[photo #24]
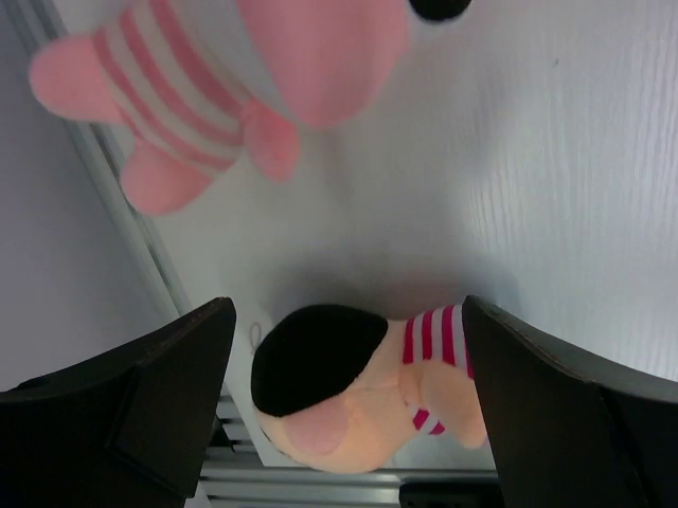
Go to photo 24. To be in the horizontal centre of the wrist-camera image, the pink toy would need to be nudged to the right.
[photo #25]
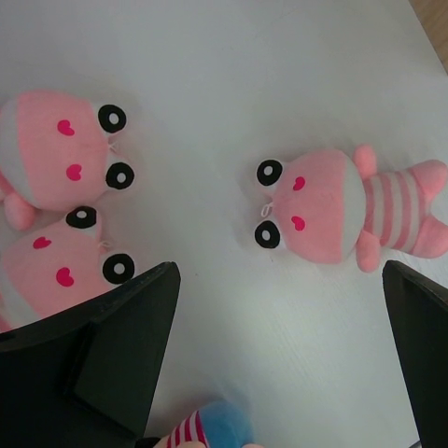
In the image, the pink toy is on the right.
